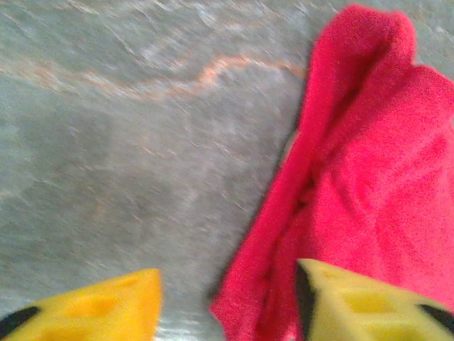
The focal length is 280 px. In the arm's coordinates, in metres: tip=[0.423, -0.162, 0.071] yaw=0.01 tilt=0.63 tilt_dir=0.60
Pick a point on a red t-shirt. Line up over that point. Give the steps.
Red t-shirt: pixel (376, 177)
Spot straight below the gripper: (171, 229)
Gap right in the picture: about 0.097 m
Gap up in the picture: about 0.022 m
Picture right, in the arm's axes = (cos(yaw), sin(yaw)) = (cos(0.01), sin(0.01)) = (1.000, 0.010)
Picture up, in the arm's axes = (-sin(yaw), cos(yaw)) = (-0.010, 1.000)
Move = gap right * picture right + gap up * picture up = 0.097 * (1.000, 0.010) + 0.022 * (-0.010, 1.000) = (0.097, 0.023) m
Target = tip + move = (0.423, -0.162) + (0.097, 0.023) = (0.520, -0.139) m
Distance to move = sqrt(0.097^2 + 0.023^2) = 0.100 m
Lined up before moving (within 0.02 m)? 0.100 >= 0.02, so no
